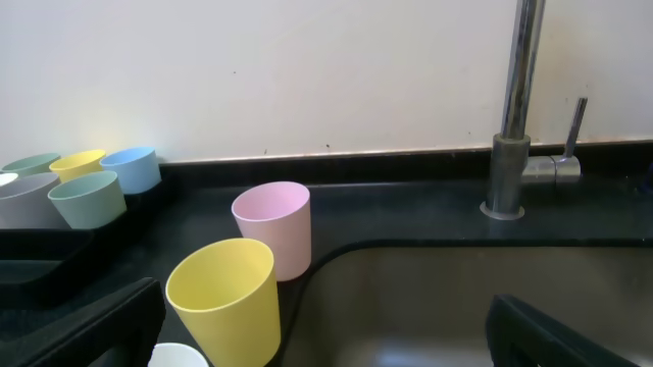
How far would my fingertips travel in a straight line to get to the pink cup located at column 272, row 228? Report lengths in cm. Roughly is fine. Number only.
21
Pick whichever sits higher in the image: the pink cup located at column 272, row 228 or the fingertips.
the pink cup located at column 272, row 228
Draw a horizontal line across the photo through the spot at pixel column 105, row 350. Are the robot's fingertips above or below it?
above
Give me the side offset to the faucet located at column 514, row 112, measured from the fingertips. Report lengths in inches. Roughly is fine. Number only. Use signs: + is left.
-8
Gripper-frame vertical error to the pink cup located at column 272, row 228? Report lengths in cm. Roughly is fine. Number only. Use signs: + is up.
-10
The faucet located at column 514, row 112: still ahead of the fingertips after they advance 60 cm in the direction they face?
nope
